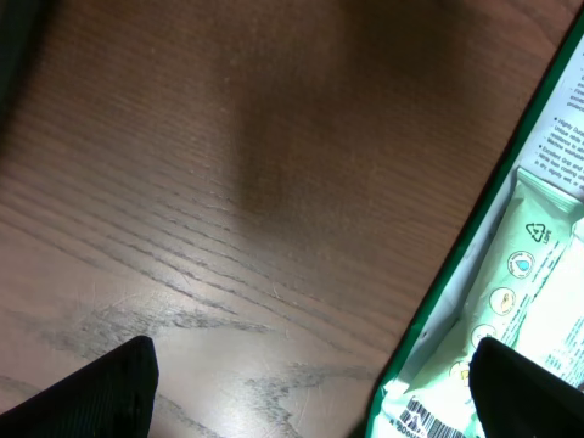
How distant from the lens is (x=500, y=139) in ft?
0.653

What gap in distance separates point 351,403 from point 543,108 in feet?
0.601

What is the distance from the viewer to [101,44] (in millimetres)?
183

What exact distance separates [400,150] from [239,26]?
0.321 feet

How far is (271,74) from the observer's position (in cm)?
18.9

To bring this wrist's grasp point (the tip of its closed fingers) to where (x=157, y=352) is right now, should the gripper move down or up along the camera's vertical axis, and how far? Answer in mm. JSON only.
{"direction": "down", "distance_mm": 34}

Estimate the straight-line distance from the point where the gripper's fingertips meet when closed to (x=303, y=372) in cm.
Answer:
12.4

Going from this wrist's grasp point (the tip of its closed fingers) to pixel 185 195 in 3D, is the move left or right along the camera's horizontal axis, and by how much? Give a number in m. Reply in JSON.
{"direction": "left", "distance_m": 0.055}

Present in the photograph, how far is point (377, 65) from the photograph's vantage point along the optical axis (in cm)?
19.1

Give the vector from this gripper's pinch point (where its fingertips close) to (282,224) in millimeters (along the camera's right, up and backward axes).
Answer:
(-8, 31, -104)

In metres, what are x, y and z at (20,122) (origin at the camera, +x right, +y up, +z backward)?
(-0.124, 0.044, -0.186)

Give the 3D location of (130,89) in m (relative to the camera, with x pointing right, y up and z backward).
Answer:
(-0.075, 0.060, -0.187)

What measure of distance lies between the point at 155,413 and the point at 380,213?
0.157 meters

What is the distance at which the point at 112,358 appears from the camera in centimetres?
8.2

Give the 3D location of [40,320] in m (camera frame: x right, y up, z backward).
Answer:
(-0.123, -0.050, -0.198)

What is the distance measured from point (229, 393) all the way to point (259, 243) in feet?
0.268

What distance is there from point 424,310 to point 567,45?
0.152 m

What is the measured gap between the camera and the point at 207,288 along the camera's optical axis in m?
0.201

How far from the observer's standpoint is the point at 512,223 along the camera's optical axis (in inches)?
7.12

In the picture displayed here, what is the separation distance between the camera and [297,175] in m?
0.196

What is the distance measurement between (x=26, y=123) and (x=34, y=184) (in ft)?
0.092

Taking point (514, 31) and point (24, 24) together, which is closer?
point (24, 24)

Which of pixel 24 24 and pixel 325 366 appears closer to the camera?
pixel 24 24

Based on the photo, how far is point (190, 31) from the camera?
18.5 centimetres
